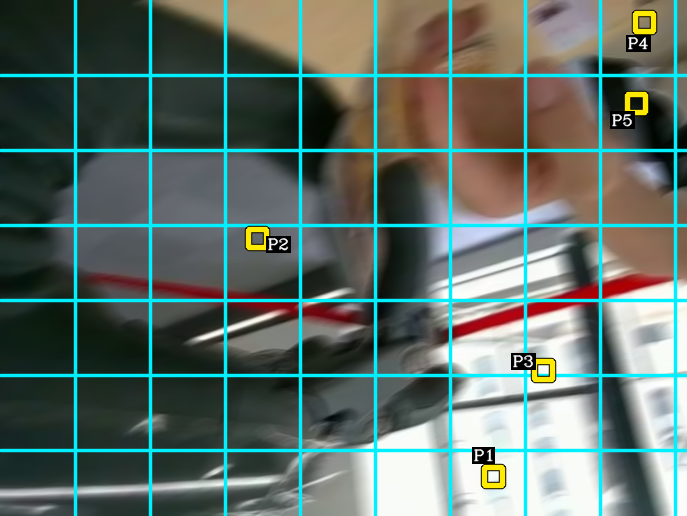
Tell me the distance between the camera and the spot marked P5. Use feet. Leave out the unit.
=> 2.3
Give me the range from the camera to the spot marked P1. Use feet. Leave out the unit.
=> 11.1
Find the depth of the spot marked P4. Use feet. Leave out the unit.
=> 1.5
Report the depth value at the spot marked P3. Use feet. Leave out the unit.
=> 11.2
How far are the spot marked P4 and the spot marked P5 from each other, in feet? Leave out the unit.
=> 0.9
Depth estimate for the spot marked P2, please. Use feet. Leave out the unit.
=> 9.8
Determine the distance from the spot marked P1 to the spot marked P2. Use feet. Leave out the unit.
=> 8.1
